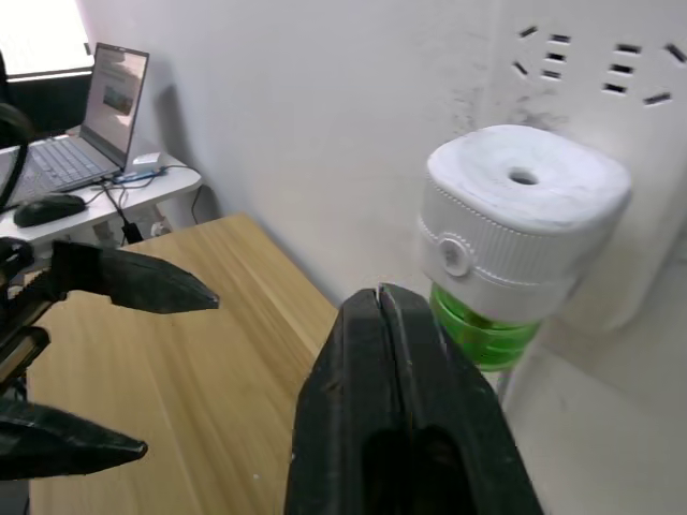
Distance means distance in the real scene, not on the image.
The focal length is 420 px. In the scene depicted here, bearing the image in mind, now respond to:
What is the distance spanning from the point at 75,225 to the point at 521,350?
2.424 ft

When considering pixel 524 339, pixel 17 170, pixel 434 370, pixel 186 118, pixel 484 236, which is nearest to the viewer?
pixel 434 370

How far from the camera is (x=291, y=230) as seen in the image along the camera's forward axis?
529mm

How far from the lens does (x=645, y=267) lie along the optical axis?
0.152 meters

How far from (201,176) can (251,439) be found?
598 millimetres

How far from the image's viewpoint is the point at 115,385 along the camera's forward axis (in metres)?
0.384

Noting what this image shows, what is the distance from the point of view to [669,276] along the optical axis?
0.163m

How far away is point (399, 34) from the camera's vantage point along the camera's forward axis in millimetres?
255

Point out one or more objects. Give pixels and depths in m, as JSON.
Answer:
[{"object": "laptop", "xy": [107, 101], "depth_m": 0.871}]

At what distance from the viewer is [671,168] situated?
0.134m

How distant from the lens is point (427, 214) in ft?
0.455

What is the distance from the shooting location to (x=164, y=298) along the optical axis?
0.641 ft

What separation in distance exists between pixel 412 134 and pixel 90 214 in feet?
2.123

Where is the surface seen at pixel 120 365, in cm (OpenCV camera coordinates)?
(-21.7, 10.7, 40.4)

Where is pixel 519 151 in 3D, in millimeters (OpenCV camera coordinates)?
(57, -34, 137)

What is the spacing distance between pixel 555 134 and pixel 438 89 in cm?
10.3

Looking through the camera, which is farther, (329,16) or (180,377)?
(180,377)

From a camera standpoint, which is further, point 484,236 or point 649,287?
point 649,287
